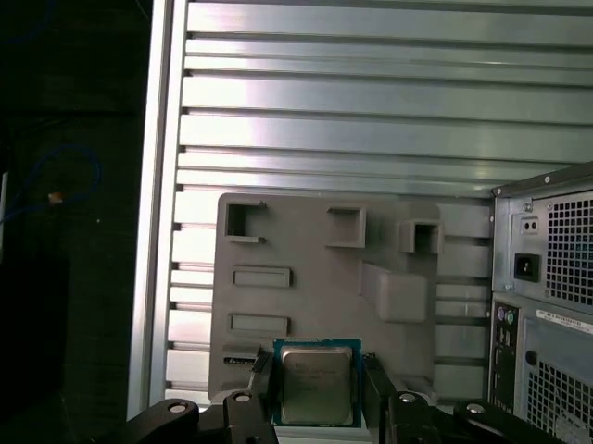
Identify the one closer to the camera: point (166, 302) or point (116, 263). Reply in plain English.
point (166, 302)

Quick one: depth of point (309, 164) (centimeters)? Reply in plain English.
The camera is 37.1cm from point (309, 164).

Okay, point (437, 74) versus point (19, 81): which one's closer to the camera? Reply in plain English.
It looks like point (437, 74) is nearer.

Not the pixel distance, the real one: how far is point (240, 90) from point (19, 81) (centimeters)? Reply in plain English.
Estimated: 131.9cm.

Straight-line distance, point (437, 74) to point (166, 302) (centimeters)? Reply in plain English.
Around 36.0cm, point to point.

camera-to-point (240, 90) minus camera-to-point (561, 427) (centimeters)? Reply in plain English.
by 12.1cm

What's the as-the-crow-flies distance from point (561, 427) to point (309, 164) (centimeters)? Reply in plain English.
I'd say 29.2cm.

